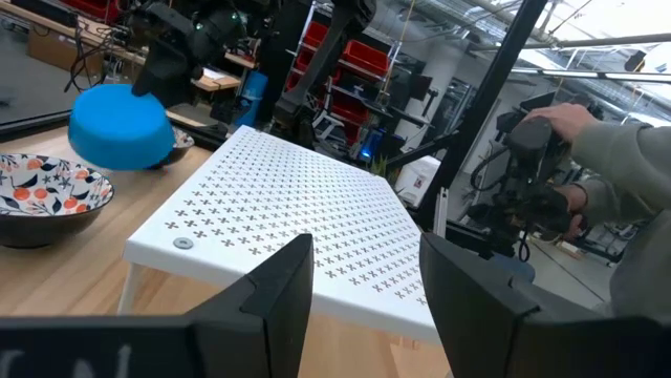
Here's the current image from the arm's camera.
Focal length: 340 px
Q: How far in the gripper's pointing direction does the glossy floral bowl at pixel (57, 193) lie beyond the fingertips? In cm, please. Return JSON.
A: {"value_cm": 22.3}
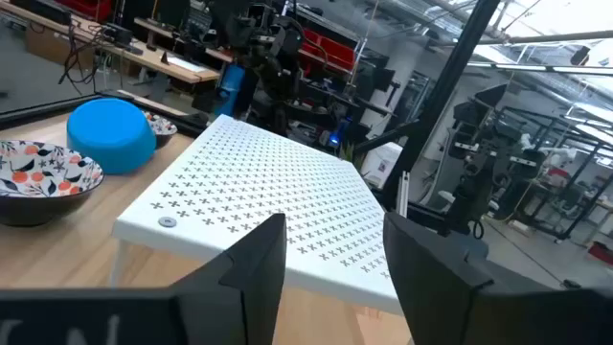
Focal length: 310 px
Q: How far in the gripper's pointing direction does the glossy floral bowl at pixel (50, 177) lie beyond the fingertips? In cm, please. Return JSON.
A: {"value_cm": 22.3}
